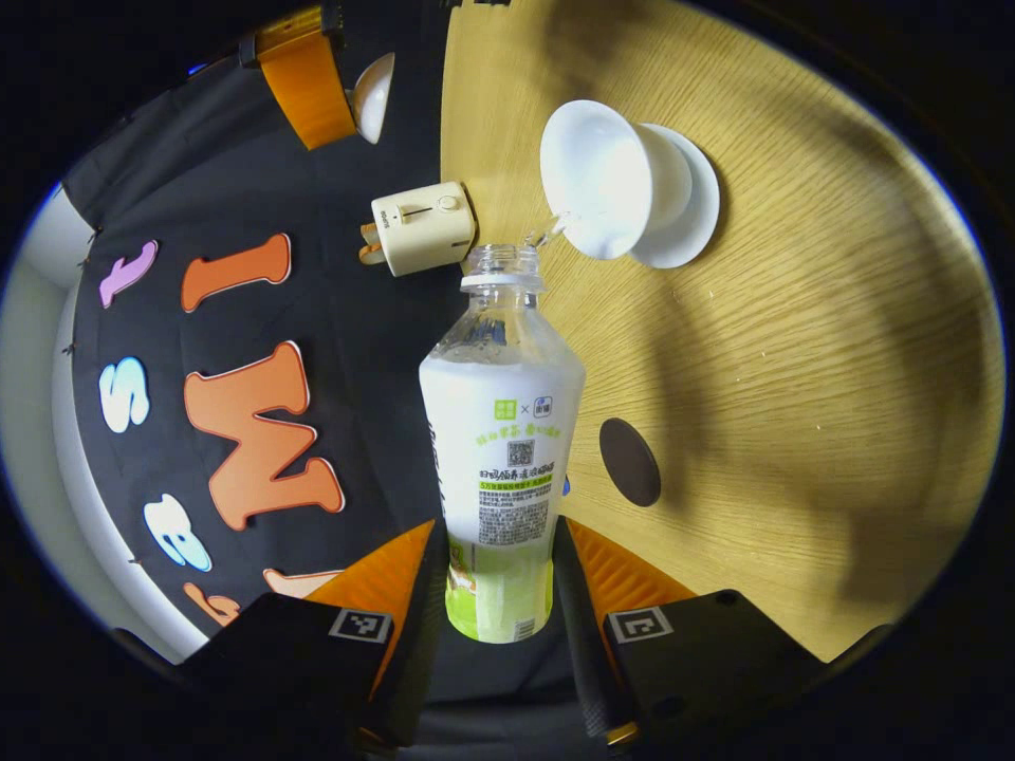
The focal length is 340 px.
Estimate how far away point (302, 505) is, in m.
0.500
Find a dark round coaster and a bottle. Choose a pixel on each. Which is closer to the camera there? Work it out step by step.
Dark round coaster: pixel (626, 452), depth ≈ 25.4 cm
Bottle: pixel (503, 373), depth ≈ 8.5 cm
Compare the depths: 8.5 < 25.4
Answer: bottle
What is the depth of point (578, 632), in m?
0.063
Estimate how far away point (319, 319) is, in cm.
56.5
